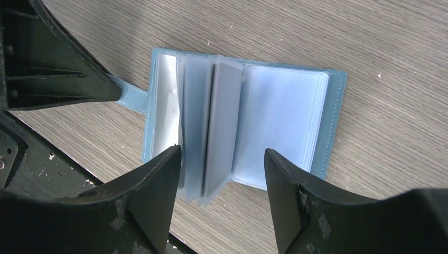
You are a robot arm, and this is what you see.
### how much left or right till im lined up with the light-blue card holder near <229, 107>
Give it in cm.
0.6 cm right

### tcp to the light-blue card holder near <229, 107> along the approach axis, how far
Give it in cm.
3.2 cm

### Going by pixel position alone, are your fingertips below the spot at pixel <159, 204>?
no

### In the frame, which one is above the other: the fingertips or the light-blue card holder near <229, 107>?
the light-blue card holder near <229, 107>

